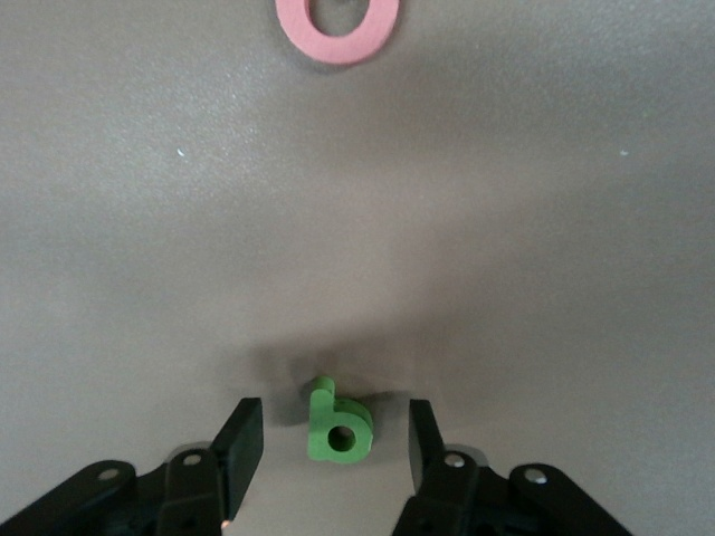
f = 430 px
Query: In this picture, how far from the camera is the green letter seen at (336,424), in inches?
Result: 6.2 in.
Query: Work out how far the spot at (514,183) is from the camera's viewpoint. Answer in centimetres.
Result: 13.4 cm.
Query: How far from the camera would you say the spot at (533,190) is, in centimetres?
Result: 13.4 cm.
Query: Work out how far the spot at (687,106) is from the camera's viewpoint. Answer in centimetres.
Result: 12.4 cm.
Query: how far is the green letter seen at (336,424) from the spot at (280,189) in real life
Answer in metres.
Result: 0.086 m.
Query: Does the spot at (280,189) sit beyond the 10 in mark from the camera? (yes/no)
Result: No.
